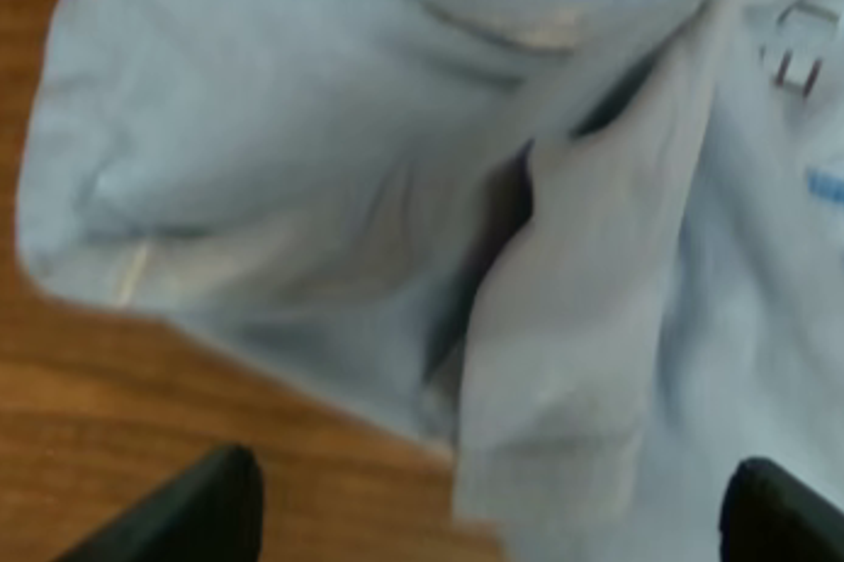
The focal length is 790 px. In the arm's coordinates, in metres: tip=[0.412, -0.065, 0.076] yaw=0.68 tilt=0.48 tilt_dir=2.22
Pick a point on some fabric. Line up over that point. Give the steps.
Fabric: pixel (477, 159)
Going straight down, the gripper lands at: (489, 397)
Error right in the image ≈ -0.002 m
Error up in the image ≈ 0.047 m
Image right, in the arm's axes = (cos(yaw), sin(yaw)) = (cos(0.68), sin(0.68)) = (0.778, 0.629)
Image up, in the arm's axes = (-sin(yaw), cos(yaw)) = (-0.629, 0.778)
Move = error right × image right + error up × image up = -0.002 × (0.778, 0.629) + 0.047 × (-0.629, 0.778) = (-0.031, 0.035) m
Goal = tip + move = (0.412, -0.065) + (-0.031, 0.035) = (0.381, -0.030) m
Length of the move = √((-0.031)² + 0.035²) = 0.047 m
Lined up already (within 0.02 m)? 0.047 ≥ 0.02, so no
